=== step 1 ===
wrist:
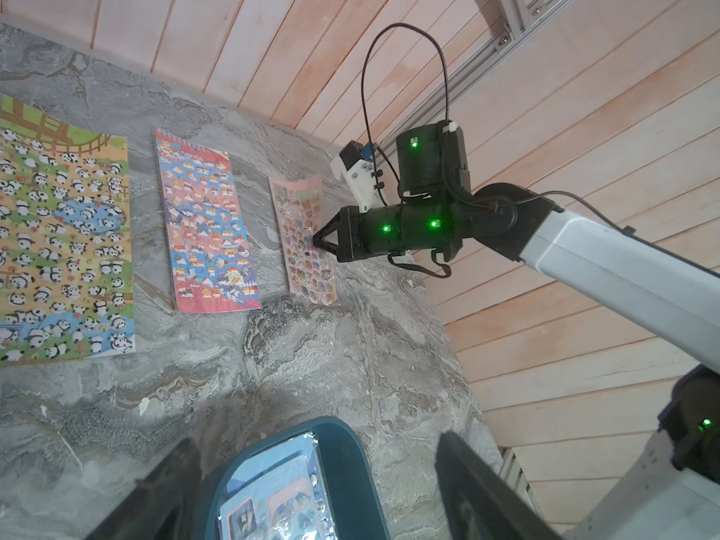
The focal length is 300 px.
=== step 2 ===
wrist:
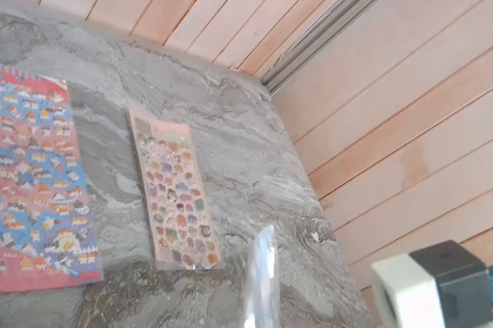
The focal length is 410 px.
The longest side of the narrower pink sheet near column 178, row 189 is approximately 18.9 cm.
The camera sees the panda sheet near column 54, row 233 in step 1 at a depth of 25.3 cm.
